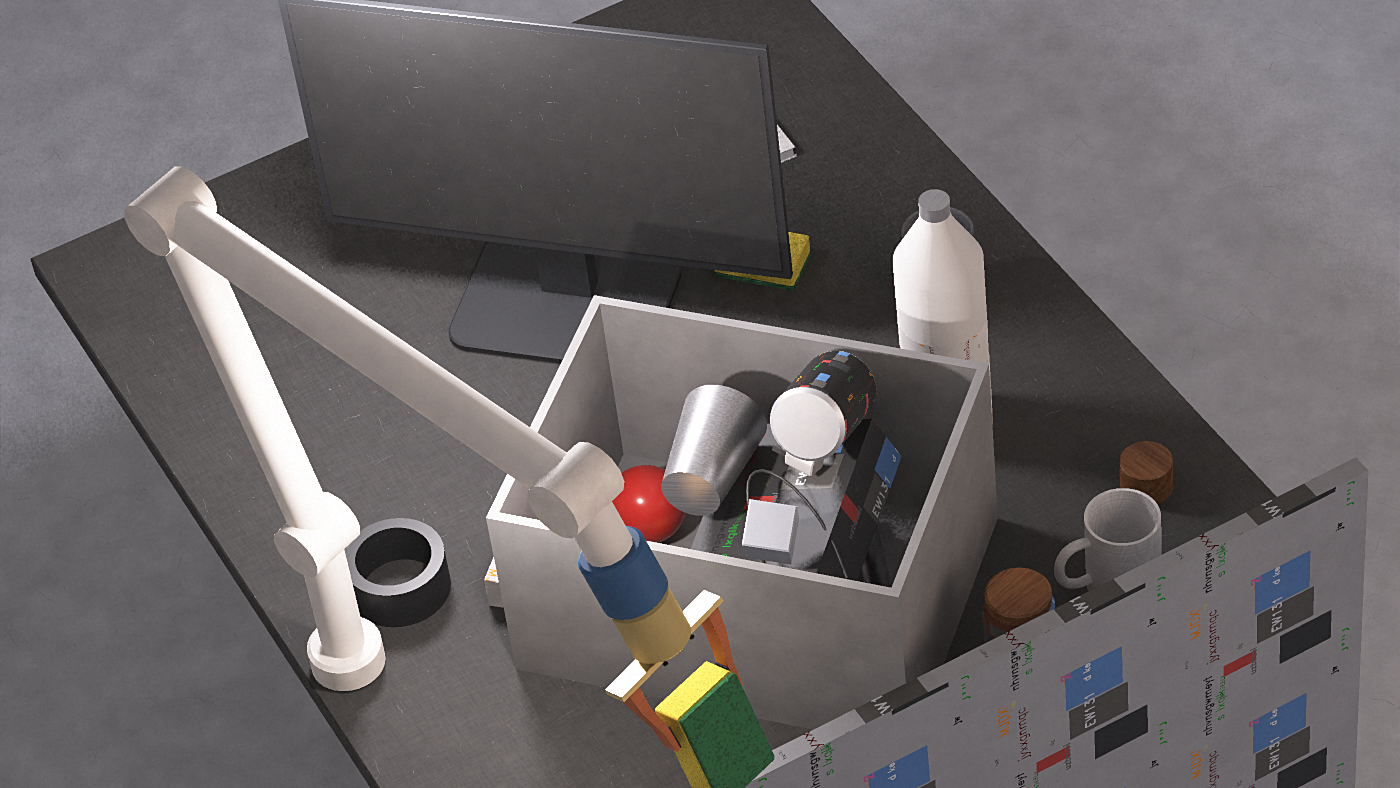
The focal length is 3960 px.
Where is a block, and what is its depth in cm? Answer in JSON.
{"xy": [770, 531], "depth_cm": 366.3}
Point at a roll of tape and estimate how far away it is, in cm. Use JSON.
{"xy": [409, 594], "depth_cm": 386.0}
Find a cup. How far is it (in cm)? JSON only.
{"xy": [711, 447], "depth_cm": 375.8}
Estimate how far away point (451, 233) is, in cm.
414.0
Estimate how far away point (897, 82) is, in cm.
532.9
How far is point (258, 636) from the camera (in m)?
4.75
